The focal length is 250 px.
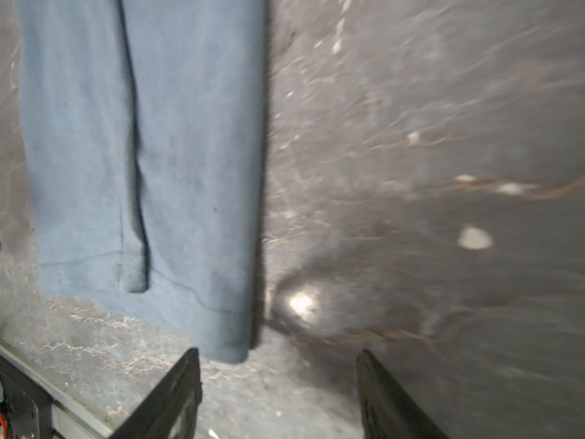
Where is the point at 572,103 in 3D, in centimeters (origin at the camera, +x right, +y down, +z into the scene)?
(7.7, -3.0, 7.3)

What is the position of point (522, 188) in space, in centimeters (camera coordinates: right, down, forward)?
(6.9, -0.9, 7.8)

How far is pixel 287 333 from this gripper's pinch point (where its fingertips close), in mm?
20

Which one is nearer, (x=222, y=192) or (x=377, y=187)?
(x=377, y=187)

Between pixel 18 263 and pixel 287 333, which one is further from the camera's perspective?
pixel 18 263

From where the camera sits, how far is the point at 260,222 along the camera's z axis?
0.11 metres

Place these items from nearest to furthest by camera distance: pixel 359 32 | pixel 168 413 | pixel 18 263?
pixel 168 413
pixel 359 32
pixel 18 263

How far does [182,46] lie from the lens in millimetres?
118

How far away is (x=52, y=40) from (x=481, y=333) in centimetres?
28.6

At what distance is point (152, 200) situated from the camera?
0.443 feet

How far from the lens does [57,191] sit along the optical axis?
0.18 m

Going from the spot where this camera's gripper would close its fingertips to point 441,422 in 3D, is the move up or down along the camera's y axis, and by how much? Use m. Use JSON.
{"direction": "down", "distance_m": 0.018}

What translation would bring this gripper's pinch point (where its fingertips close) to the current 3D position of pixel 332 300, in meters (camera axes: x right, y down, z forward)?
(0.022, -0.019, 0.010)

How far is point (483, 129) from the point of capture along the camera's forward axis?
80 millimetres

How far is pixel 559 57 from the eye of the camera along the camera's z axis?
0.07 meters

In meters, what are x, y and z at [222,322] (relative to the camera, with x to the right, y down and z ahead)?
(-0.036, 0.049, 0.123)

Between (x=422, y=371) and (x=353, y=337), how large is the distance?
1.01 inches

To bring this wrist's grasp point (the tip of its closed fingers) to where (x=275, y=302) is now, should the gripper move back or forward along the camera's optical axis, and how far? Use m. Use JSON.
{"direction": "forward", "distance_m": 0.021}

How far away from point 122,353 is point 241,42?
0.651 ft

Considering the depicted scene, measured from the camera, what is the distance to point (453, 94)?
8.3cm

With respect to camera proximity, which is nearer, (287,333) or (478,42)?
(478,42)

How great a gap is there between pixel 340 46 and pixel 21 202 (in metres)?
0.30

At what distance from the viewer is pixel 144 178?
0.445 feet

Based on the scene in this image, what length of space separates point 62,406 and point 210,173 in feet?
0.87

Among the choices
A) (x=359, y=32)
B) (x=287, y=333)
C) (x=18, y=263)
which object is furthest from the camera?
(x=18, y=263)

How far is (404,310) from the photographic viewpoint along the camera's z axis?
0.307ft

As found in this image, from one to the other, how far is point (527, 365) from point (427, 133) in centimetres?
7.6
